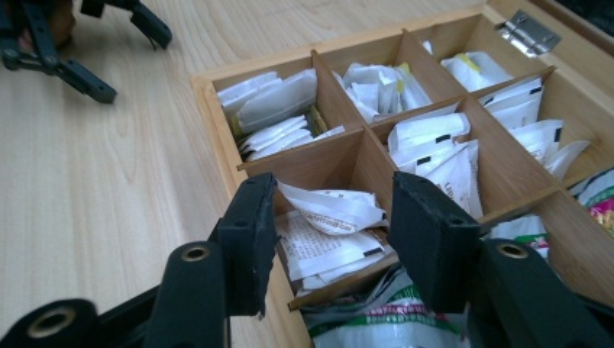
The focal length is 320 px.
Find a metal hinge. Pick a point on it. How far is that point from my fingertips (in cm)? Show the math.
Where the fingertips would meet: at (331, 198), depth ≈ 11.2 cm
Metal hinge: at (532, 38), depth ≈ 21.8 cm
Ahead = object depth - fingertip depth = 21.8 - 11.2 = 10.6 cm
Right of the fingertips ≈ 14.9 cm
Down from the fingertips ≈ -10.4 cm
Distance = √(ahead² + right² + down²) = √(10.6² + 14.9² + (-10.4)²) = 21.0 cm
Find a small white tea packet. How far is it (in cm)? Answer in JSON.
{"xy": [472, 67], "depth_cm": 23.7}
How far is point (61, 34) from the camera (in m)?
0.276
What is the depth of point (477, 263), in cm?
6.9
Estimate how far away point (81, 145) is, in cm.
25.5
